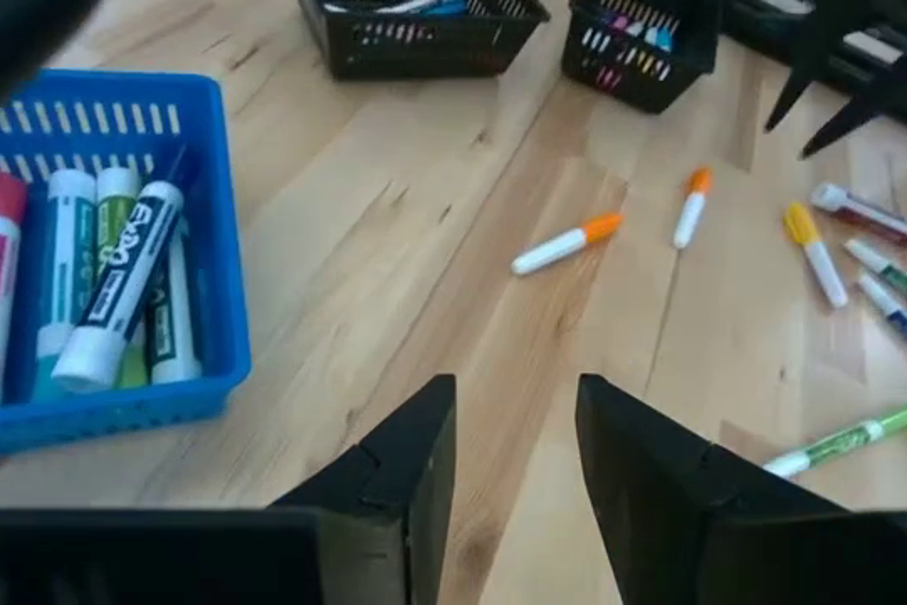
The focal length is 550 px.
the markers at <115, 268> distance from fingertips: 0.17 meters.
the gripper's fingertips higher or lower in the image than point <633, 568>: Higher.
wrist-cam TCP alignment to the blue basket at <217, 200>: 0.11 meters to the left; 0.02 meters up.
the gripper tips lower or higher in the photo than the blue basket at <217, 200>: Lower.
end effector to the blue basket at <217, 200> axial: 0.12 meters.
